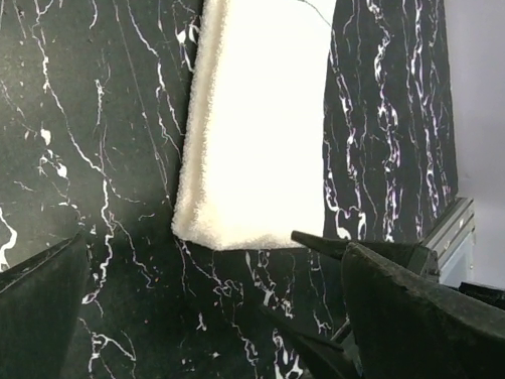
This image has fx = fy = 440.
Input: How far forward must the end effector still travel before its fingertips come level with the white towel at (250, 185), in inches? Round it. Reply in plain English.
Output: In the gripper's forward direction, the gap from the tips to the white towel at (250, 185) measures 6 inches.
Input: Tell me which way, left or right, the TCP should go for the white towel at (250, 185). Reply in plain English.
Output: The white towel at (250, 185) is positioned to the gripper's right.
